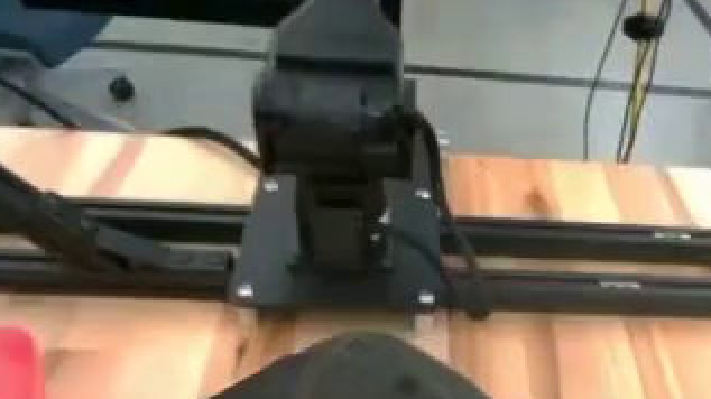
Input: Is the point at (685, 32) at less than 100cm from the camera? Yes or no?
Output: no
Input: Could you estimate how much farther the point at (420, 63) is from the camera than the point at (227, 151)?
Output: 197cm
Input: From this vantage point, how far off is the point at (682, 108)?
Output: 242cm
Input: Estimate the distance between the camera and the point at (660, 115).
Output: 237cm
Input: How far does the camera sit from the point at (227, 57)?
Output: 245cm
